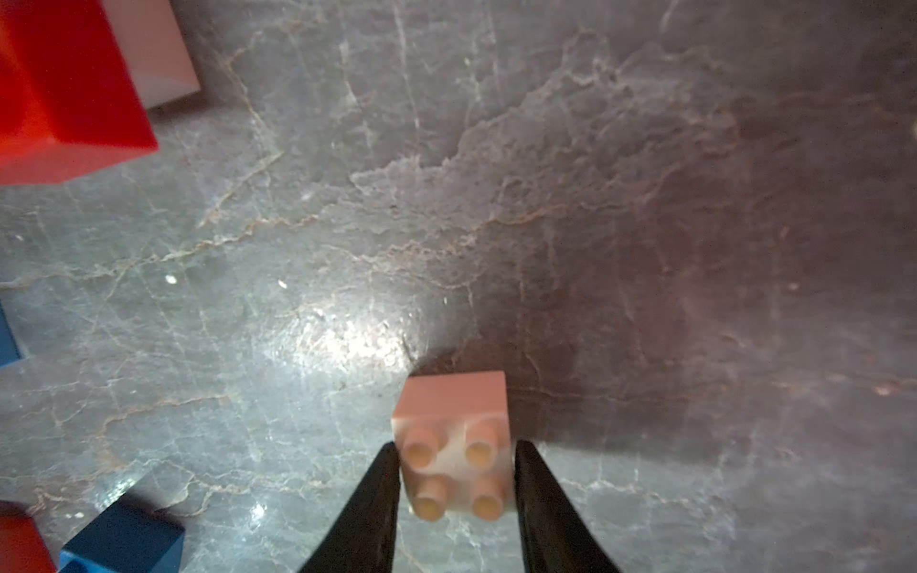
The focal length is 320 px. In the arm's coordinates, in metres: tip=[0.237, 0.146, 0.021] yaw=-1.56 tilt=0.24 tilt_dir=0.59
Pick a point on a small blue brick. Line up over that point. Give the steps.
Small blue brick: at (125, 542)
Spot straight below the gripper: (455, 465)
Error right in the image ≈ -0.131 m
Error up in the image ≈ -0.053 m
Image right, in the arm's axes = (cos(yaw), sin(yaw)) = (cos(-1.56), sin(-1.56)) = (0.011, -1.000)
Image up, in the arm's axes = (-sin(yaw), cos(yaw)) = (1.000, 0.011)
Move = error right × image right + error up × image up = -0.131 × (0.011, -1.000) + (-0.053) × (1.000, 0.011) = (-0.054, 0.130) m
Target = tip + move = (0.237, 0.146) + (-0.054, 0.130) = (0.183, 0.276) m
Distance to move = √((-0.054)² + 0.130²) = 0.141 m
Lined up already (within 0.02 m)? 0.141 ≥ 0.02, so no
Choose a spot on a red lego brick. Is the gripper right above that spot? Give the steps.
Red lego brick: at (74, 124)
Spot straight below the gripper: (455, 465)
Error right in the image ≈ -0.067 m
Error up in the image ≈ 0.084 m
Image right, in the arm's axes = (cos(yaw), sin(yaw)) = (cos(-1.56), sin(-1.56)) = (0.011, -1.000)
Image up, in the arm's axes = (-sin(yaw), cos(yaw)) = (1.000, 0.011)
Move = error right × image right + error up × image up = -0.067 × (0.011, -1.000) + 0.084 × (1.000, 0.011) = (0.083, 0.068) m
Target = tip + move = (0.237, 0.146) + (0.083, 0.068) = (0.320, 0.214) m
Distance to move = √(0.083² + 0.068²) = 0.107 m
Lined up (within 0.02 m)? 0.107 ≥ 0.02, so no
